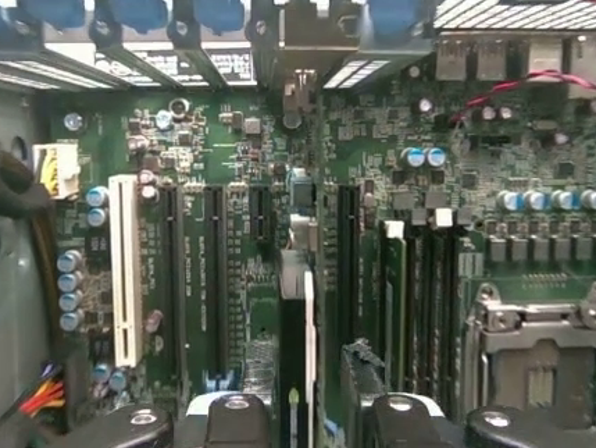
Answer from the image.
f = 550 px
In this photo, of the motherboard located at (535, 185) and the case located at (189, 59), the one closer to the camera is the case.
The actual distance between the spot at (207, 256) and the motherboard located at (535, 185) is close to 158 mm.
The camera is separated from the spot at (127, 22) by 128 mm.
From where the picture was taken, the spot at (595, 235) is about 264 mm away.
